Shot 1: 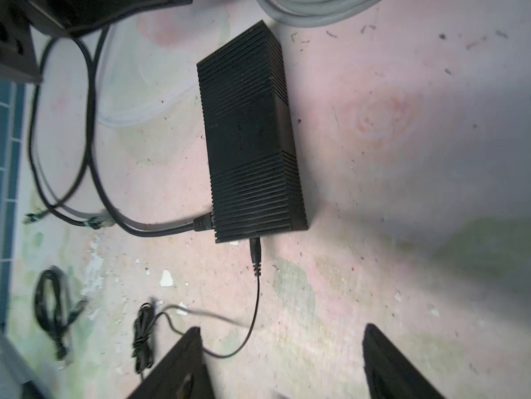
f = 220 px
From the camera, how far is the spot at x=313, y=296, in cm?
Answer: That's 15.8 centimetres.
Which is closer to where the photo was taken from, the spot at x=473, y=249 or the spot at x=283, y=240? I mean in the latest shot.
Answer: It's the spot at x=473, y=249.
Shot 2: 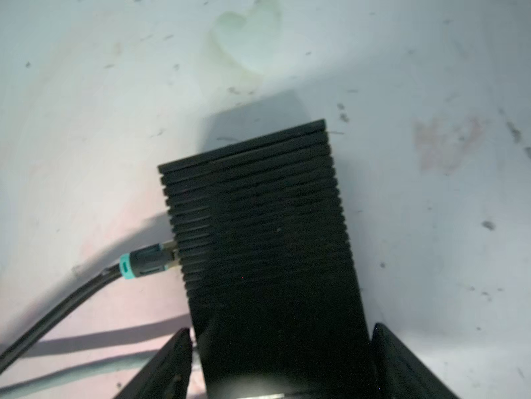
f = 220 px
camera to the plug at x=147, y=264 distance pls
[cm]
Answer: It's about 10.2 centimetres away.
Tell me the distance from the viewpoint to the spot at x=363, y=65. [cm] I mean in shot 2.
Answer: 10.1 centimetres, roughly.
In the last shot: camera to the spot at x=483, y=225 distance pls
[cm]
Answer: That's 9.0 centimetres.
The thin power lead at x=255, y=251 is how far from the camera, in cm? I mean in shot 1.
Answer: The thin power lead at x=255, y=251 sits about 16.6 centimetres away.
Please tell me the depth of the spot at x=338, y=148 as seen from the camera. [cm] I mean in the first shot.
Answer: 15.5 centimetres.
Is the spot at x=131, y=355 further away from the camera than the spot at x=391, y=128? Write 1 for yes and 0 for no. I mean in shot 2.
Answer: 1
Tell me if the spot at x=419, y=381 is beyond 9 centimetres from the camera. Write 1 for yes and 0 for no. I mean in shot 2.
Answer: 0
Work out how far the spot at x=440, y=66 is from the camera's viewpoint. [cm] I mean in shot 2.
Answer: Close to 9.5 centimetres.
